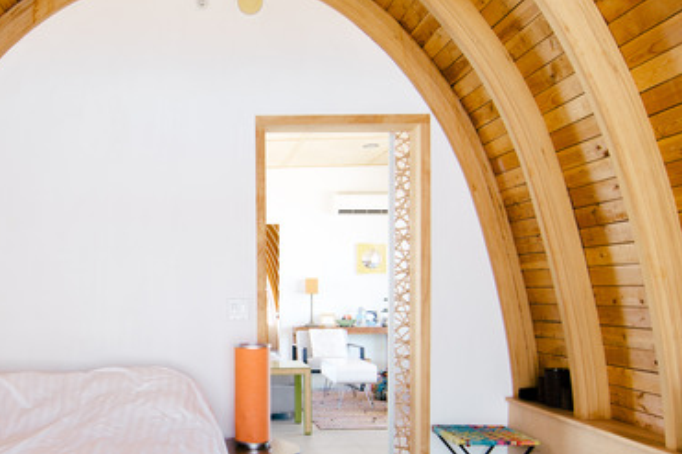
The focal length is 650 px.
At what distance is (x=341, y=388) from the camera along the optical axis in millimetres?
8393

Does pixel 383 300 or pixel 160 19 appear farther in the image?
pixel 383 300

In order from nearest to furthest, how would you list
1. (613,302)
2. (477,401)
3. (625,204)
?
(625,204) → (613,302) → (477,401)

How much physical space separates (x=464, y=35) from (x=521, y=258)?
1351 millimetres

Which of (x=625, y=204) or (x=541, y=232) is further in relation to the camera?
(x=541, y=232)

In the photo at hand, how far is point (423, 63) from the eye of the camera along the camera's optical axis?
4.01m

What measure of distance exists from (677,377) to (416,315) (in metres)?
1.48

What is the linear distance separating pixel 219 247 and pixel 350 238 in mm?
5549

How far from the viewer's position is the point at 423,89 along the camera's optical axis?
158 inches

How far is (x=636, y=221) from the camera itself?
9.36 feet

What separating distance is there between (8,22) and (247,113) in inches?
59.2

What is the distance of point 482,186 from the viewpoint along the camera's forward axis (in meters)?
4.06

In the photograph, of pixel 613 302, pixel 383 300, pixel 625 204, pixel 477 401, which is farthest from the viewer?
pixel 383 300

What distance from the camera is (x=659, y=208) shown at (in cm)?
283

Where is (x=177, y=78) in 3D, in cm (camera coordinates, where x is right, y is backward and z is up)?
(-99, -380, 90)

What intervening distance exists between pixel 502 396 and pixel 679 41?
2235 mm

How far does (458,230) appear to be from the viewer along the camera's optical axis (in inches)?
161

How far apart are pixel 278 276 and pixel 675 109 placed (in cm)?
657

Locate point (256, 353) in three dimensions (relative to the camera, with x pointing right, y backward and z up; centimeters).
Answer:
(-47, -347, -69)

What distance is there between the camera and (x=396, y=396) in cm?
429

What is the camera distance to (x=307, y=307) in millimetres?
9033

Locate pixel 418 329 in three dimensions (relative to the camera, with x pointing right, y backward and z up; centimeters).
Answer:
(42, -405, -62)

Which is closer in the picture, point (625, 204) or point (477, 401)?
point (625, 204)
